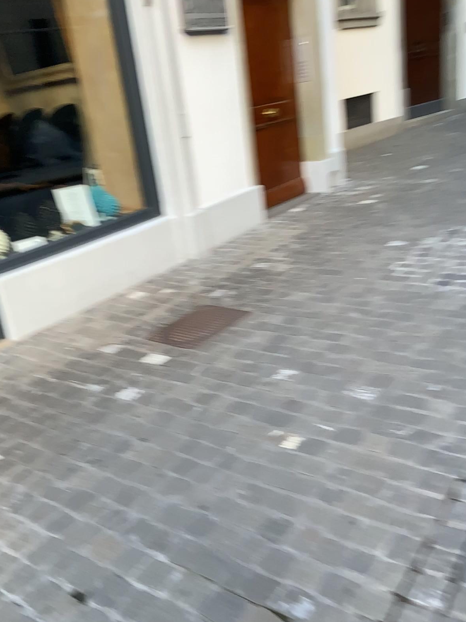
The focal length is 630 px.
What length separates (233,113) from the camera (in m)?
4.84

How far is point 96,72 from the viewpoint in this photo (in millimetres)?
4369

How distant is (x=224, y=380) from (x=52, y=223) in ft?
6.76

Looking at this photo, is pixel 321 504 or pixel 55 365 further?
pixel 55 365

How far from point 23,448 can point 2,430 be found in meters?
0.20

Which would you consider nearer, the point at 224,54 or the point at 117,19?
the point at 117,19

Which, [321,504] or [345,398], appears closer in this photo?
[321,504]

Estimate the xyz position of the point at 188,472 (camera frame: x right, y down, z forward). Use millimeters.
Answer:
(-155, 563, 2190)

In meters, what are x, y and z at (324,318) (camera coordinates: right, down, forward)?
(0.48, 0.04, 3.31)

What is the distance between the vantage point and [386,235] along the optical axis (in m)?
4.54

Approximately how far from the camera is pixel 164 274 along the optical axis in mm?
4342

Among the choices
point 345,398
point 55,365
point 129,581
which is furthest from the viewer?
point 55,365

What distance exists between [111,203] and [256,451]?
2.80 metres

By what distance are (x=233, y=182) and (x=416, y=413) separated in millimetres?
2997

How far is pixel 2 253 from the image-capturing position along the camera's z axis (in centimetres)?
355

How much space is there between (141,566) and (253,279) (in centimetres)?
246

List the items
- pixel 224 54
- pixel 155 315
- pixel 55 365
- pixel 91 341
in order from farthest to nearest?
pixel 224 54
pixel 155 315
pixel 91 341
pixel 55 365

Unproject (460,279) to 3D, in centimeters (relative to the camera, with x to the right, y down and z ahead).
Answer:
(128, -17, 358)

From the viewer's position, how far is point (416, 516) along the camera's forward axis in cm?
186

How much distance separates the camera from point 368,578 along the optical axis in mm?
1658

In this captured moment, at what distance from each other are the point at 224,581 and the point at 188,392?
1126 mm

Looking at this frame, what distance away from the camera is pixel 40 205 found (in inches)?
171

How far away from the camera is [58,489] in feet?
7.10
